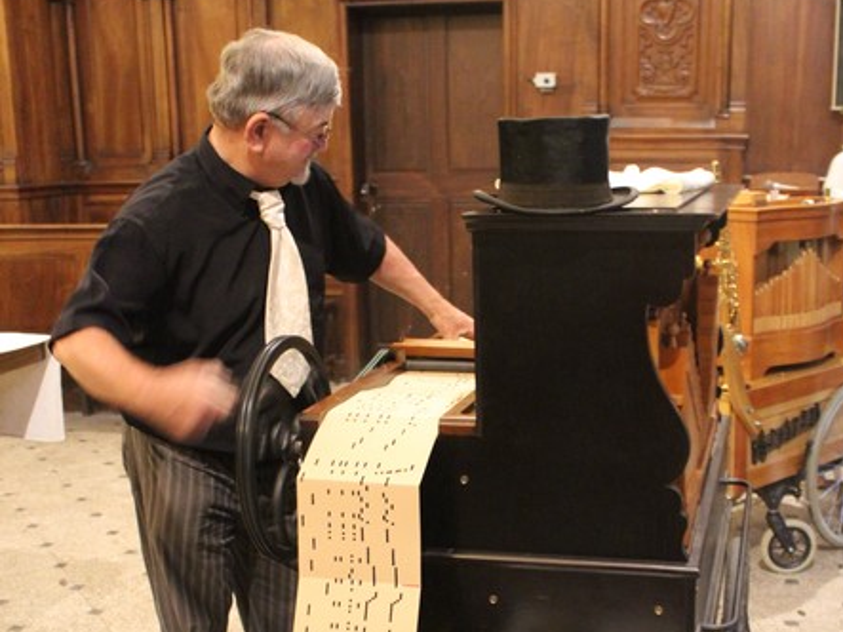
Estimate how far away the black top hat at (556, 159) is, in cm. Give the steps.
Edges: (474, 199), (635, 191)
True size ≈ 24.5 cm
Size in pixels = √((635 − 474)² + (199 − 191)²) = 161 px
Focal length ≈ 1250 px
Distance = focal length × true size / size in pixels = 1250 × 24.5 / 161 = 190.2 cm
